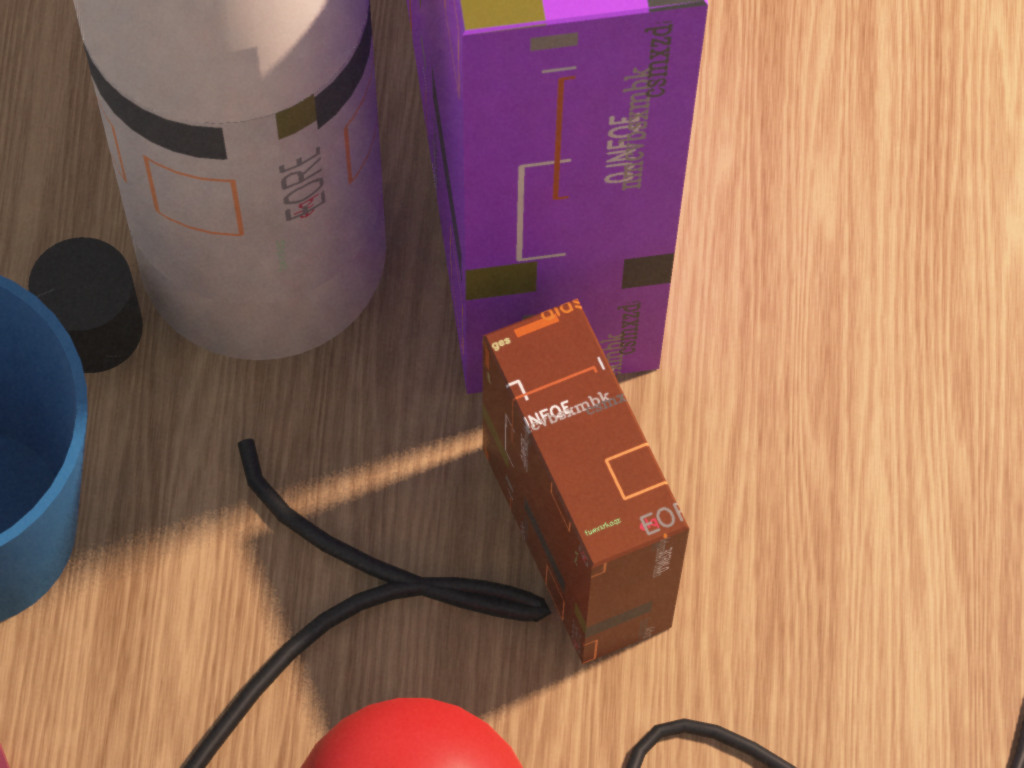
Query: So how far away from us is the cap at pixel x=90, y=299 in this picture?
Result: 87 cm
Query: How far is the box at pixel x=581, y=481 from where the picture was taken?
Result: 80 cm
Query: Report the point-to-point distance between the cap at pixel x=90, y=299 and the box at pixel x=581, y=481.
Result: 17 cm
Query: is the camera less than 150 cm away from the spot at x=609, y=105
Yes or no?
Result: Yes
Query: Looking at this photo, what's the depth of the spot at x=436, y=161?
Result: 89 cm
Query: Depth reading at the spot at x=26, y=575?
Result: 83 cm
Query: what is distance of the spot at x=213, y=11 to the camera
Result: 72 cm
